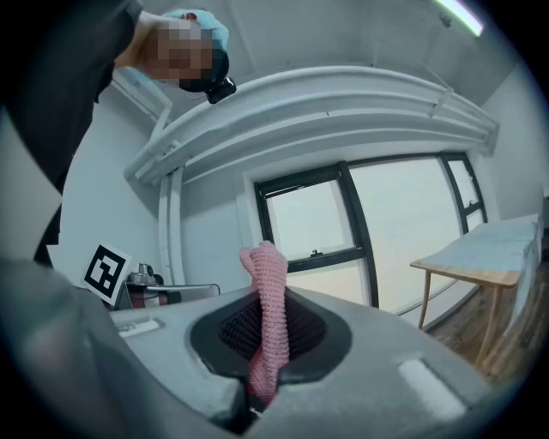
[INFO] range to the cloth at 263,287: 0.084 metres.
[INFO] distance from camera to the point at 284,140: 1.035 metres.
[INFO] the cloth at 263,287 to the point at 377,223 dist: 1.376 metres.
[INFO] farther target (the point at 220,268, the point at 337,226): The point at 337,226.
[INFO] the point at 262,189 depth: 1.308 metres.
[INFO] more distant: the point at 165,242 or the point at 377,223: The point at 377,223.
